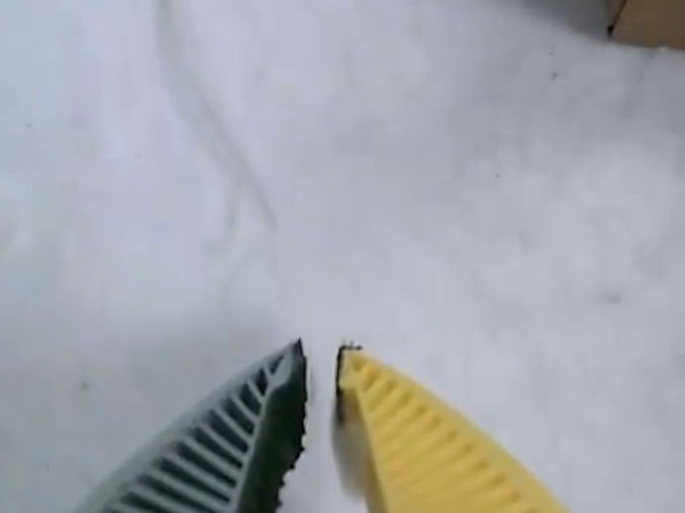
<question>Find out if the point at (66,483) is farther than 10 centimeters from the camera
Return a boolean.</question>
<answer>true</answer>
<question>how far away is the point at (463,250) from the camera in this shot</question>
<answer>19.6 centimeters</answer>
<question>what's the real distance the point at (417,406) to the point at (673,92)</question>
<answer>14.3 centimeters</answer>
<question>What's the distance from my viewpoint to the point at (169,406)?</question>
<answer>19.1 centimeters</answer>
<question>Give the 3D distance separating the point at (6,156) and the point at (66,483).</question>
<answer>9.8 centimeters</answer>
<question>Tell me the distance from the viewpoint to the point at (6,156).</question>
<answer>21.2 centimeters</answer>
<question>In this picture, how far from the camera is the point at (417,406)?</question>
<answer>11.6 centimeters</answer>
